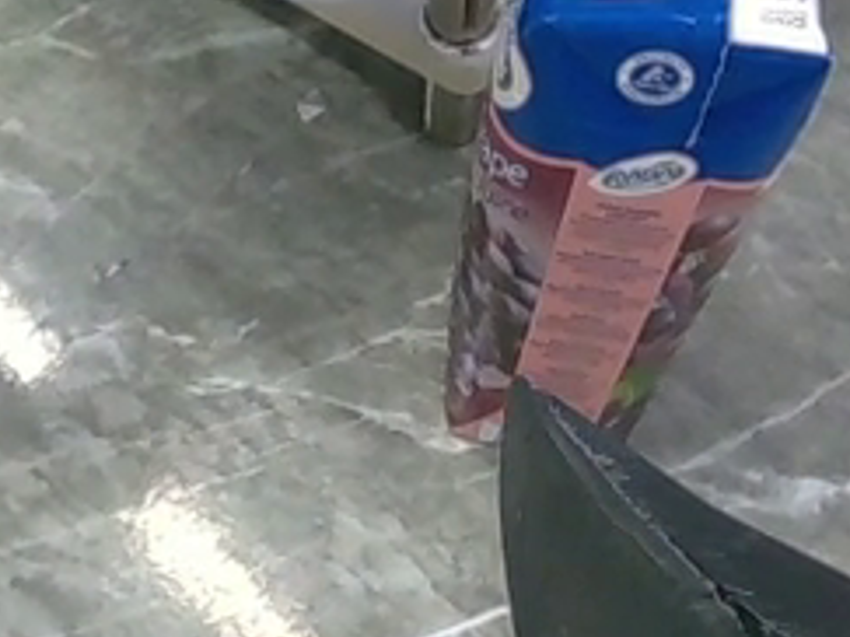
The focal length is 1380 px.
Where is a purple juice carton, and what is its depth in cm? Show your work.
Location: (662, 71)
Opposite edges: (491, 106), (778, 170)
Size in pixels = sqrt((778 - 491)^2 + (170 - 106)^2) = 294 px
True size ≈ 6.7 cm
Depth = focal length * true size / size in pixels = 1380 * 6.7 / 294 = 31.4 cm
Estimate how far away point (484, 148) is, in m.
0.360
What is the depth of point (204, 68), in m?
0.573
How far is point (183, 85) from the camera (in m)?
0.569
